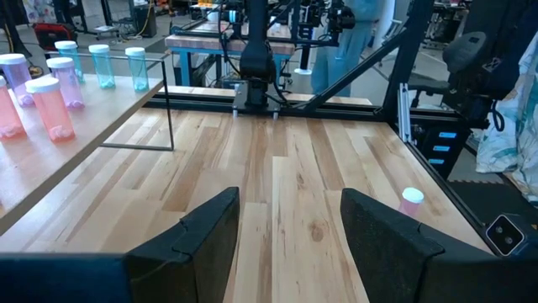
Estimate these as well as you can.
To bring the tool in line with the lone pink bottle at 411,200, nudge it right.
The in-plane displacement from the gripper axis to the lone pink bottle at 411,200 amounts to 190 millimetres right and 139 millimetres down.
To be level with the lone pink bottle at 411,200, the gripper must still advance 245 millimetres.
